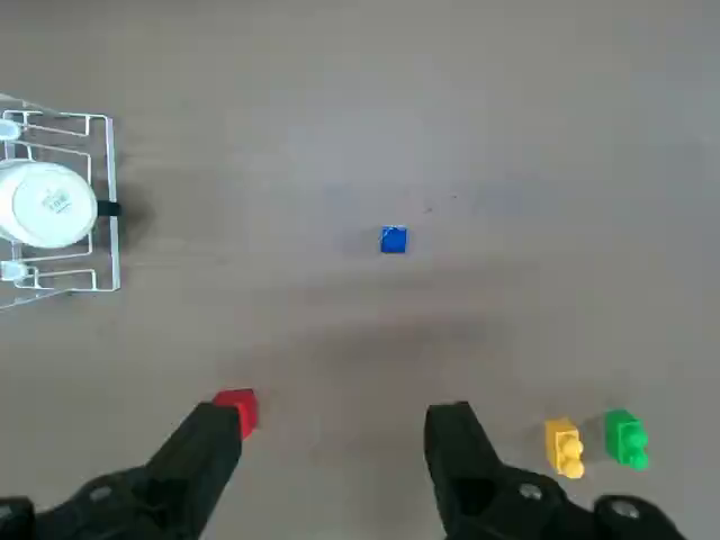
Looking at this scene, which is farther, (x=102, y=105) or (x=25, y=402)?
(x=25, y=402)

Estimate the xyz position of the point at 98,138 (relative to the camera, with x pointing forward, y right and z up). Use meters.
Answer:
(0.562, -0.345, 0.177)

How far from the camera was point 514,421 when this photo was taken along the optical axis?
61.8 cm

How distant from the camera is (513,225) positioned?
580 millimetres

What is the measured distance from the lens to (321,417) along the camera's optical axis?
2.016 feet

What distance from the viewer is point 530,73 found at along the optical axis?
1.817ft

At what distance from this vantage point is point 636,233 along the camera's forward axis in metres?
0.583

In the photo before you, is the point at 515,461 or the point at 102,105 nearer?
the point at 102,105

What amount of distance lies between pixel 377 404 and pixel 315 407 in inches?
3.43

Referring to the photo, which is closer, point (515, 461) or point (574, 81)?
point (574, 81)

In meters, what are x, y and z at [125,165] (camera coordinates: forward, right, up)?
(0.567, -0.312, 0.143)

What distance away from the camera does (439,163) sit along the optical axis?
22.39 inches

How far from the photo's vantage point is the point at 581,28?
21.52 inches

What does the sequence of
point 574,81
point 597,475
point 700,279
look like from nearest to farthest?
point 574,81
point 700,279
point 597,475

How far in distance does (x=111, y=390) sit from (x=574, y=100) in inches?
29.10

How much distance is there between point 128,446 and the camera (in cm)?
61.9

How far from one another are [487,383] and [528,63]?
1.404 feet

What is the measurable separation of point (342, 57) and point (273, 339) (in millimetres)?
380

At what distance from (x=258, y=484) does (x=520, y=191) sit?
1.809ft

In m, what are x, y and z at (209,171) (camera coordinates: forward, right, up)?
(0.568, -0.201, 0.135)

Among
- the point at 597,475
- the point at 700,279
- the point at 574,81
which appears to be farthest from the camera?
the point at 597,475

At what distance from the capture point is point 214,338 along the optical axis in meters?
0.598

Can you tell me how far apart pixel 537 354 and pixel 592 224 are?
0.631 feet
